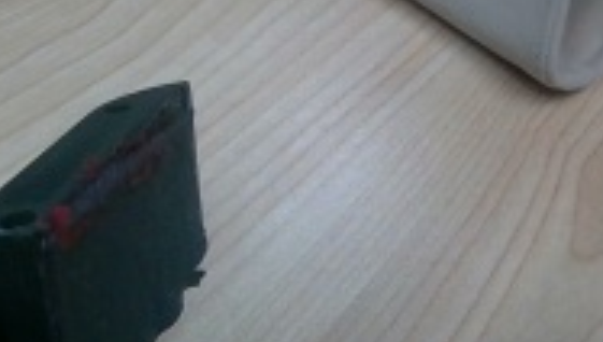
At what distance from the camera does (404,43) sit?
17.4 centimetres

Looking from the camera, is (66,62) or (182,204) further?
(66,62)

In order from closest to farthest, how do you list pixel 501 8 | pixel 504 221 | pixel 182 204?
pixel 182 204
pixel 504 221
pixel 501 8

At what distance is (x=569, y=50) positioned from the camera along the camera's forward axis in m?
0.17

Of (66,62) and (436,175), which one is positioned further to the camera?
(66,62)

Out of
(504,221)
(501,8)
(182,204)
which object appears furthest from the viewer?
(501,8)

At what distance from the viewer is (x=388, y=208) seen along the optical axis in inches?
5.69

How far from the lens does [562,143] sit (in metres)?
0.15

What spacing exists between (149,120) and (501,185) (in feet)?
0.28

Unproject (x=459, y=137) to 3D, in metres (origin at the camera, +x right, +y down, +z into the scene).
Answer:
(0.036, -0.008, 0.155)

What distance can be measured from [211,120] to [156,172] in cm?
7.5

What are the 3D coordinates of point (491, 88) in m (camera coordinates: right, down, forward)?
(0.046, -0.020, 0.164)

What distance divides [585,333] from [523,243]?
0.83 inches

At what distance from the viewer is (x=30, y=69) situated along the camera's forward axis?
0.17 m

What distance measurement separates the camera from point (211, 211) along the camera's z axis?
146 mm

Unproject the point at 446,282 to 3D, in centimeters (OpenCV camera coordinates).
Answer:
(2.8, 2.1, 13.4)

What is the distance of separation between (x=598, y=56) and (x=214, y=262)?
105 mm

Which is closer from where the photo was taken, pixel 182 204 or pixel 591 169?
pixel 182 204

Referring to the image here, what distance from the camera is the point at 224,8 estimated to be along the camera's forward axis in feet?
0.60

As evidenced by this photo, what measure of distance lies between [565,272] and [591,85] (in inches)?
2.12

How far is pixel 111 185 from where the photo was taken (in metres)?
0.08

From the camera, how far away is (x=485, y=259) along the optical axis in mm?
136

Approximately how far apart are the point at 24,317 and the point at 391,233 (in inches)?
3.28
